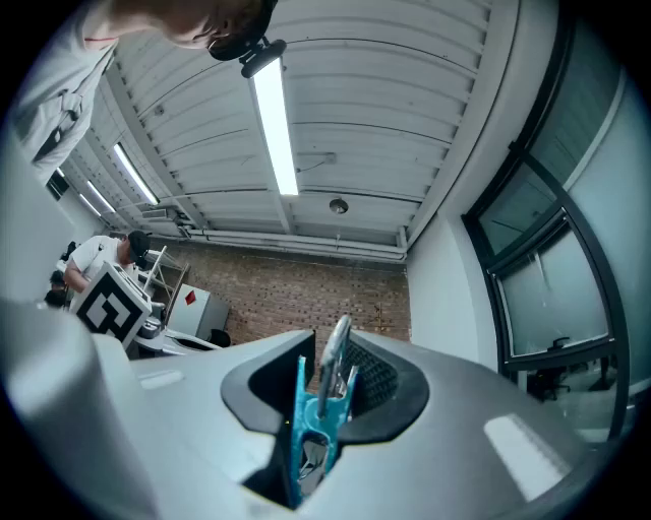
<question>What depth would a depth sensor at the camera report for the surface at (403,289), in meters?</question>
<answer>The camera is 2.08 metres from the surface at (403,289).</answer>
<question>Let me check the distance from the surface at (256,268) to the surface at (319,257). I need it in meters.</question>
<answer>Estimated: 1.01 metres.</answer>
<question>How far is it from the surface at (244,169) over to the surface at (342,150), in meters?</question>
<answer>~1.15 metres</answer>
